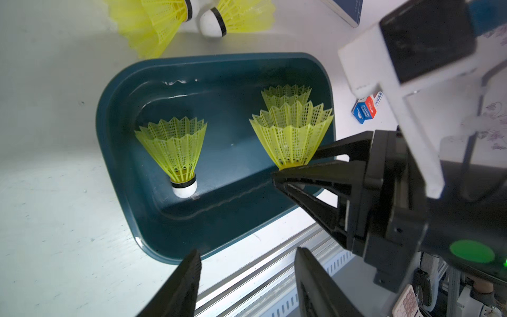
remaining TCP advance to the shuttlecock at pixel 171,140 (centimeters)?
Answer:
Roughly 7.4 centimeters.
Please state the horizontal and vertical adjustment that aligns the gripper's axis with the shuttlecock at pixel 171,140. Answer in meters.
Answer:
It's 0.065 meters left and 0.033 meters up.
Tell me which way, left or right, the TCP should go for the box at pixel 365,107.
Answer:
It's right for the box at pixel 365,107.
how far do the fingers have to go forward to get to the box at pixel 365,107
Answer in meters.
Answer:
0.293 meters forward.
